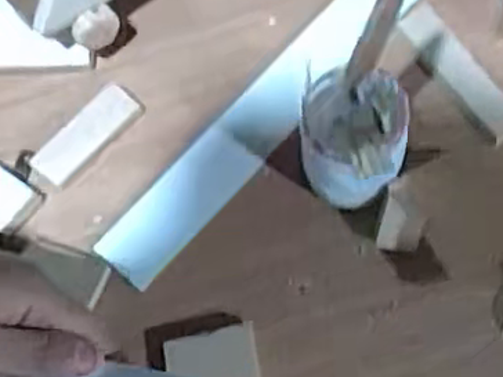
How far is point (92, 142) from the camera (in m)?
0.580
